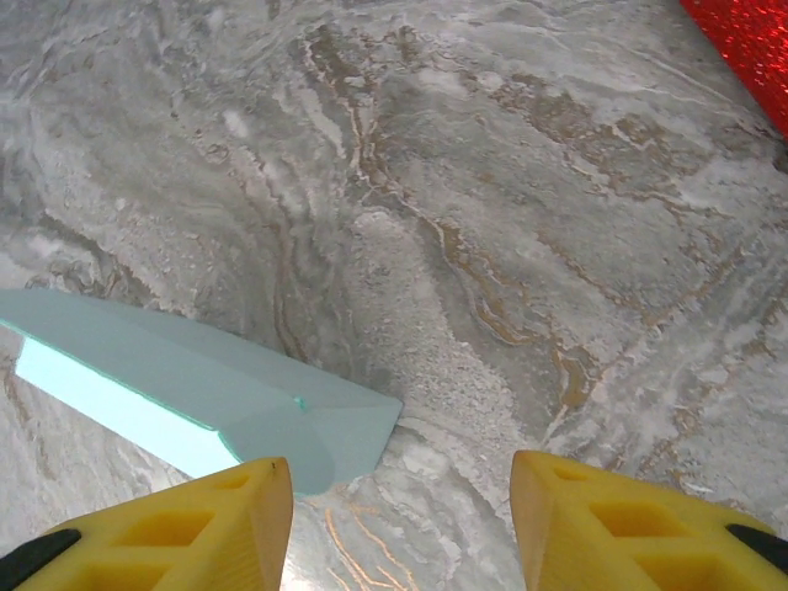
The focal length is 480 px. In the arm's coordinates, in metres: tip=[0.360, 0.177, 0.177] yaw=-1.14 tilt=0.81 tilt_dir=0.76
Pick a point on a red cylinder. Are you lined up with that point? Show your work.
Red cylinder: pixel (757, 43)
Where the gripper would land if lowered straight down: (505, 461)
Error right in the image ≈ 0.135 m
Error up in the image ≈ 0.180 m
Image right, in the arm's axes = (cos(yaw), sin(yaw)) = (cos(-1.14), sin(-1.14)) = (0.418, -0.909)
Image up, in the arm's axes = (-sin(yaw), cos(yaw)) = (0.909, 0.418)
Move = error right × image right + error up × image up = 0.135 × (0.418, -0.909) + 0.180 × (0.909, 0.418) = (0.220, -0.047) m
Target = tip + move = (0.360, 0.177) + (0.220, -0.047) = (0.580, 0.130) m
Length of the move = √(0.220² + (-0.047)²) = 0.225 m
Lined up (within 0.02 m)? 0.225 ≥ 0.02, so no
